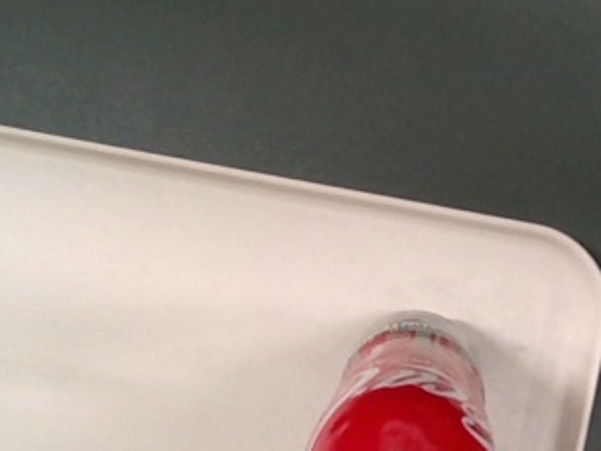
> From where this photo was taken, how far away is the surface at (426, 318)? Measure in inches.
The surface at (426, 318) is at a depth of 12 inches.
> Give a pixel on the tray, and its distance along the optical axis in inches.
(42, 343), 14 inches
